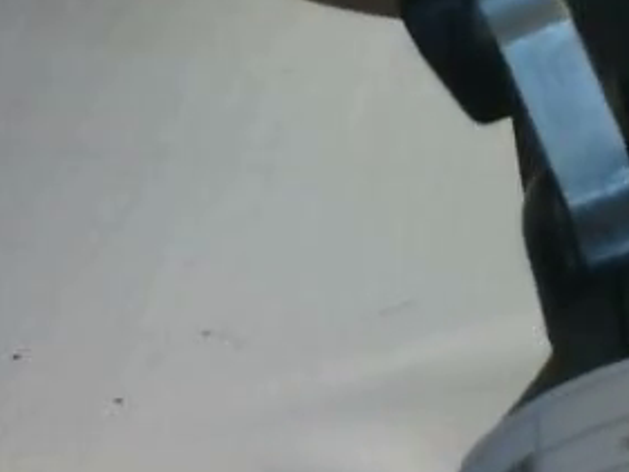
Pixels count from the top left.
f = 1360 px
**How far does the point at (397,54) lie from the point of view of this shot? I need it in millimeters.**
Maybe 458 millimeters.

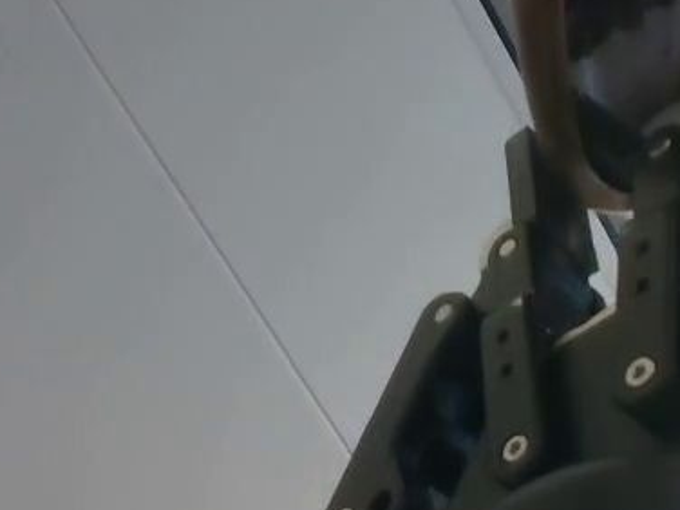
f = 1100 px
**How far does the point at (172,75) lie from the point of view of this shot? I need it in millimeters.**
Maybe 1273 millimeters.

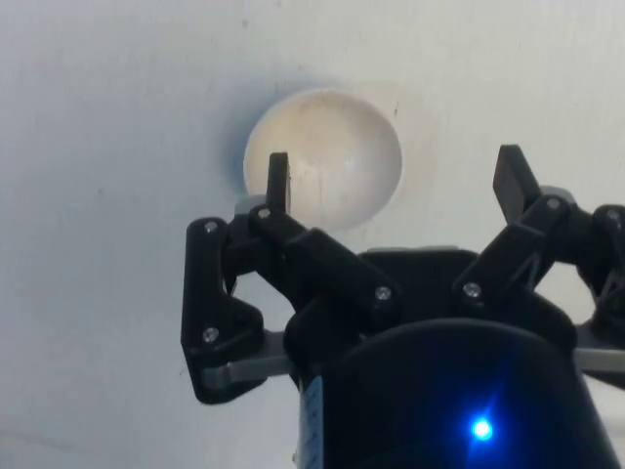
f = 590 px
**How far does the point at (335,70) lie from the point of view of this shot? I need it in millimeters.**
Maybe 452 millimeters.

